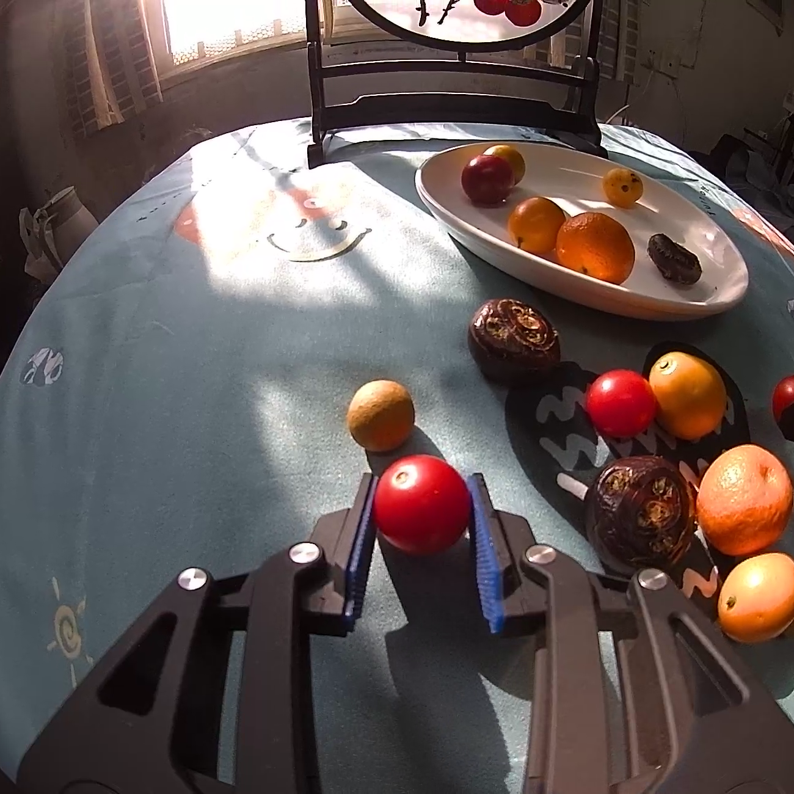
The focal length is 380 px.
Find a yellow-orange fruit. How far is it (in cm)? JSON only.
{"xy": [688, 394], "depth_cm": 12.8}
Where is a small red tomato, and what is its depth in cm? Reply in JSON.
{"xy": [421, 503], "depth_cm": 10.1}
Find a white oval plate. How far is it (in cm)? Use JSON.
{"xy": [720, 286], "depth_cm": 19.6}
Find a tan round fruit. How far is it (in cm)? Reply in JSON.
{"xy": [379, 416], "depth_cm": 13.3}
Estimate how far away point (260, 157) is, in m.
0.366
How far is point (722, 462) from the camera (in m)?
0.112
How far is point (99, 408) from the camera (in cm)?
14.4
